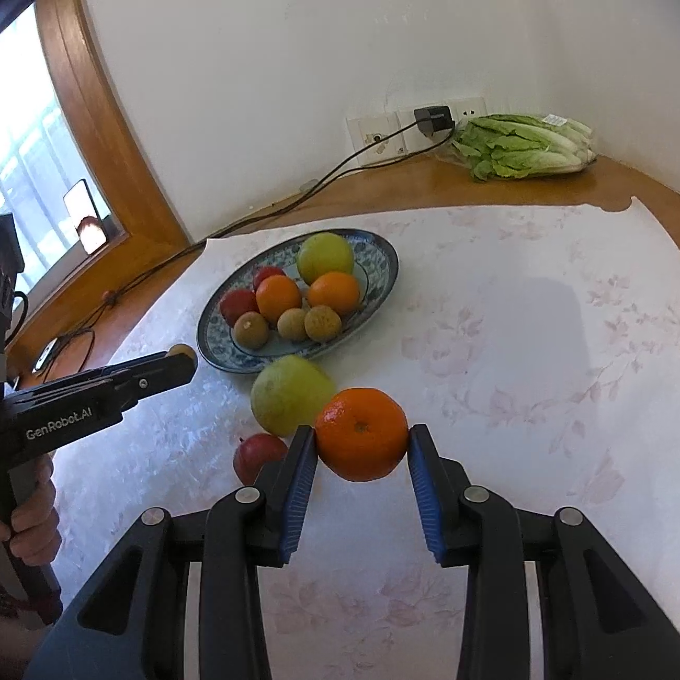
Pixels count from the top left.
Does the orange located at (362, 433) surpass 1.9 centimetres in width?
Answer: Yep
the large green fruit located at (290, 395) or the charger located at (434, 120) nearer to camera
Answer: The large green fruit
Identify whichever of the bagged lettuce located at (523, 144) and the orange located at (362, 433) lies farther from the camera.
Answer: The bagged lettuce
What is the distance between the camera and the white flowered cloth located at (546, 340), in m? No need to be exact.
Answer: About 0.17 metres
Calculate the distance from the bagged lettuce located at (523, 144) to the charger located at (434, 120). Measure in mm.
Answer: About 154 millimetres
